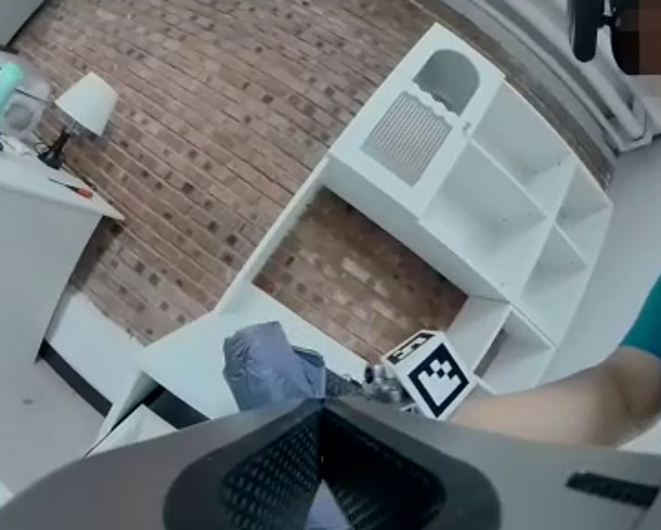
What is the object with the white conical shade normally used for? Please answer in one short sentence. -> It is normally used to provide light.
As seen in the photo, which lies farther from the camera: the spot @ (265,362) or the surface at (201,293)? -> the surface at (201,293)
Camera-to-surface at (431,317) range, in cm? -> 106.4 cm
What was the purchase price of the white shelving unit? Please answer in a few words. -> The photo cannot show that.
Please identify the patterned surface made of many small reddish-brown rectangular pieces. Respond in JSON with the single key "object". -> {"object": "brick wall or brick-patterned surface"}
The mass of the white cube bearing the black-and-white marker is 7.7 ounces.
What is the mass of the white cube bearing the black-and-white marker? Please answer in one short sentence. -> The mass of the cube is 7.7 ounces.
depth from camera for the surface at (123,99)
[cm] -> 91.2 cm
